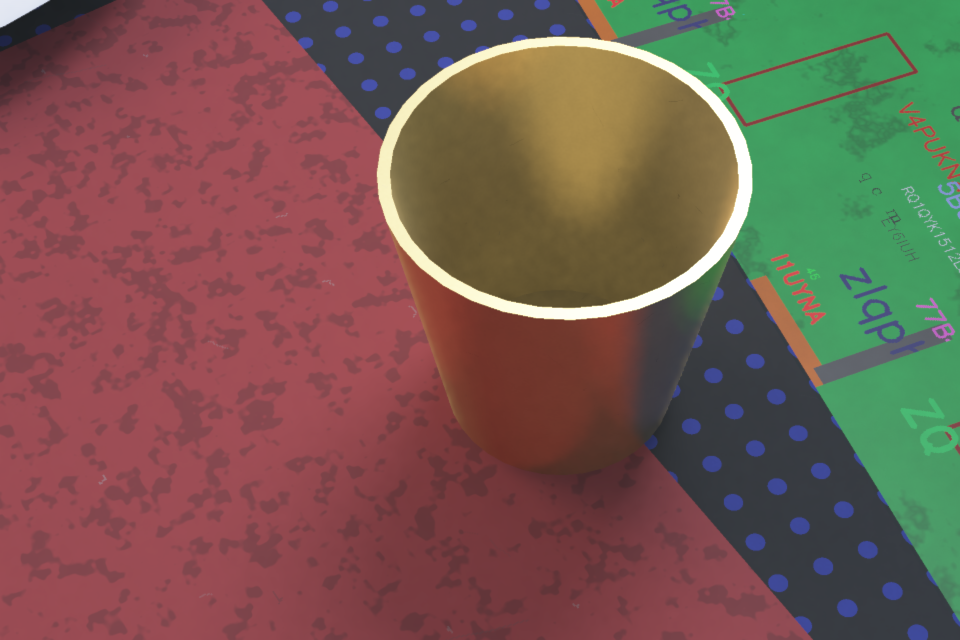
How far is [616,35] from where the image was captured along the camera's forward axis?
158.0 centimetres

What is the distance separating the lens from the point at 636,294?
487mm

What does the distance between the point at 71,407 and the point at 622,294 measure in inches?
6.03

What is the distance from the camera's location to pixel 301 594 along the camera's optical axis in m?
0.45

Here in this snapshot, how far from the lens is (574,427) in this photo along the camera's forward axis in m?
0.44

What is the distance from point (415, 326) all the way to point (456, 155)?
6.4 cm

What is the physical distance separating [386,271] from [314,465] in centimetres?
6.7

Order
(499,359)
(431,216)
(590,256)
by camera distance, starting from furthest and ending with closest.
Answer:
(590,256), (431,216), (499,359)

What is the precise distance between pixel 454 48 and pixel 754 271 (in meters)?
0.89

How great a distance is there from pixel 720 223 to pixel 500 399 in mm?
68

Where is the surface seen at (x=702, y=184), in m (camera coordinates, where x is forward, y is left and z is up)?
(0.441, -0.055, 0.033)

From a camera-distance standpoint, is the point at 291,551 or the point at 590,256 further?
the point at 590,256

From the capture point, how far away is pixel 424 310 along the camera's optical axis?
0.42 metres

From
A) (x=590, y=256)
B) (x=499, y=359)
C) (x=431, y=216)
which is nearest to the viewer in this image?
(x=499, y=359)

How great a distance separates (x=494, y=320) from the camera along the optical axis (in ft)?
1.31

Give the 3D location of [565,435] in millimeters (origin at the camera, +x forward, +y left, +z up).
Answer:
(445, -21, -29)

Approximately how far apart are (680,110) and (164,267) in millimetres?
162

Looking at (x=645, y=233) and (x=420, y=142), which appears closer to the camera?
(x=420, y=142)

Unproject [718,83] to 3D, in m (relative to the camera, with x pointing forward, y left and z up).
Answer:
(1.543, -0.206, 0.204)

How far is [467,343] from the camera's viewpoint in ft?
1.37

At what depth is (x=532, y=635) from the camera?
440mm

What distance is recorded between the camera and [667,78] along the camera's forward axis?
0.44m
